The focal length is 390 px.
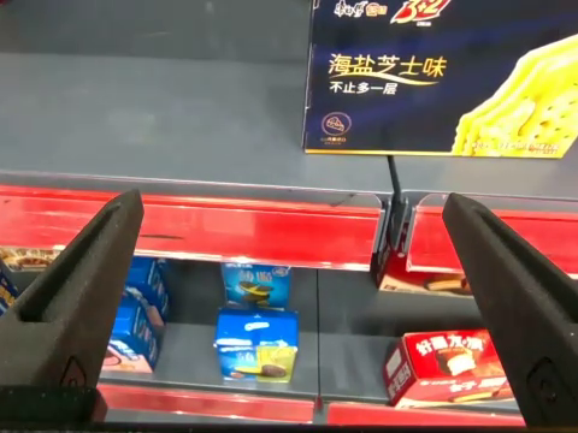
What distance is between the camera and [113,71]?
310 millimetres

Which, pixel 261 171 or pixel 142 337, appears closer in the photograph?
pixel 261 171

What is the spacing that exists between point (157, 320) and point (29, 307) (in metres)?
0.53

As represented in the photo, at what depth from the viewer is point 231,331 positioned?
471mm

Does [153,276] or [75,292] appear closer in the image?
[75,292]

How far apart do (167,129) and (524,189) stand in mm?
230

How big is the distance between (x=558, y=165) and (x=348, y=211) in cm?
14.2

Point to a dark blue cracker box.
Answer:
[475, 73]

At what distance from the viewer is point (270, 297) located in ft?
1.94

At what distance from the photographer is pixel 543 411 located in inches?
3.24

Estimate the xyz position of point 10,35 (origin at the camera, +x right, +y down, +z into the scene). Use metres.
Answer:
(-0.255, -0.166, 0.343)

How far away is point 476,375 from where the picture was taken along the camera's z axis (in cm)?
49.0

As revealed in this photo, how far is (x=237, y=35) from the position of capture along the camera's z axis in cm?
35.4

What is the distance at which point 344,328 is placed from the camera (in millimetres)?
625

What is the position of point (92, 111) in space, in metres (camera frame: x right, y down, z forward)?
(-0.142, -0.076, 0.275)

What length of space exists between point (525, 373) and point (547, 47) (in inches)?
7.43

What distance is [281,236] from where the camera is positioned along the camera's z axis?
9.50 inches

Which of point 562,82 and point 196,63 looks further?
point 196,63
